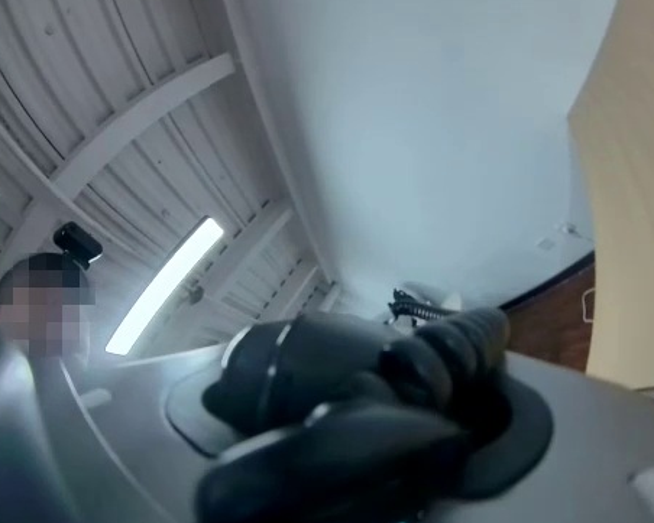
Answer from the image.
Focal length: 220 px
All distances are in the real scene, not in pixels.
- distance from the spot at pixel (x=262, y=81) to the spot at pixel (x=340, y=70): 2.1 feet
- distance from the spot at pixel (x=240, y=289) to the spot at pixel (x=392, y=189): 7.3 feet
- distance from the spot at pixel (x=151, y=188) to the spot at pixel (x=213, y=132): 2.0 feet
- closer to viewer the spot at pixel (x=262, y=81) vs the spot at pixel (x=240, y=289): the spot at pixel (x=262, y=81)
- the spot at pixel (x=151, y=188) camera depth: 4.3 feet
